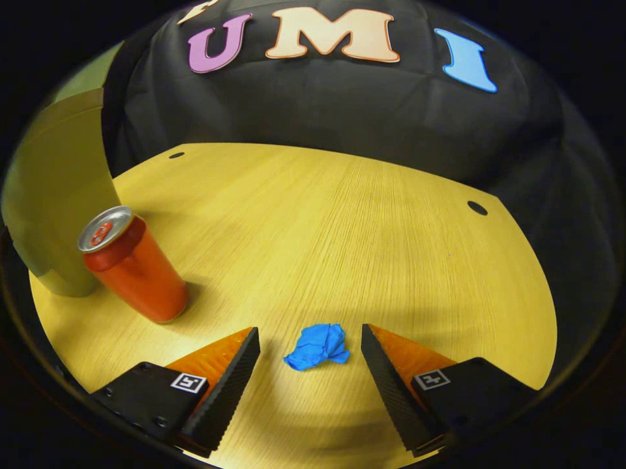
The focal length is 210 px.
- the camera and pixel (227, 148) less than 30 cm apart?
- no
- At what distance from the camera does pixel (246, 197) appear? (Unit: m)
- Depth: 0.315 m.
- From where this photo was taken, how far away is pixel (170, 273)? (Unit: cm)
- Approximately 14.0 cm.
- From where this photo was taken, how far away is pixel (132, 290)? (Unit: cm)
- It's about 10.3 cm away.
